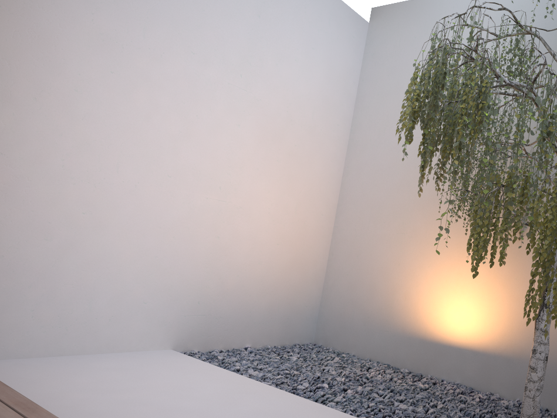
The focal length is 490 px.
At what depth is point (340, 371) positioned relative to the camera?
3.73 m

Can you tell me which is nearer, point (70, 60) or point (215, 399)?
point (215, 399)

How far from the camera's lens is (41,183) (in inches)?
128

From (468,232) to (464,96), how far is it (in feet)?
5.76

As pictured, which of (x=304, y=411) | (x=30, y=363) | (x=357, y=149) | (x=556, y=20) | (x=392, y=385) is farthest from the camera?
(x=357, y=149)

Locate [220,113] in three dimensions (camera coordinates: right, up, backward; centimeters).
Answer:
(-42, 70, -399)

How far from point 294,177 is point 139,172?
1360 millimetres

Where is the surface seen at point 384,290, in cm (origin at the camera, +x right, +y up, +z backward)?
(94, -73, -430)

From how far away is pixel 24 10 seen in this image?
3177mm

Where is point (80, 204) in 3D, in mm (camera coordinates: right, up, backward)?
(-1139, 14, -3396)

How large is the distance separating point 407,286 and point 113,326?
2197mm

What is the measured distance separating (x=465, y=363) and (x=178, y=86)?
9.67ft

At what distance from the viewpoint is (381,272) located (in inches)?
172

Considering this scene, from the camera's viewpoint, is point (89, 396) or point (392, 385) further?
point (392, 385)

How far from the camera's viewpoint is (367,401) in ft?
9.75

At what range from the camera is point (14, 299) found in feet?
10.5

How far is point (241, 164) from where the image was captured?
414cm

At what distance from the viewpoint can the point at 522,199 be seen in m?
2.21

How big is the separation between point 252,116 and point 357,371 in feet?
7.18

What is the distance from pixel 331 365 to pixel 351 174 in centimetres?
188

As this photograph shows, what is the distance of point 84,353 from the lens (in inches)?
136

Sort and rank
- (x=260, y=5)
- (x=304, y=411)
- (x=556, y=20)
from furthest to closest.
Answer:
(x=260, y=5) → (x=556, y=20) → (x=304, y=411)

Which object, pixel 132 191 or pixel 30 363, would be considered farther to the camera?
pixel 132 191
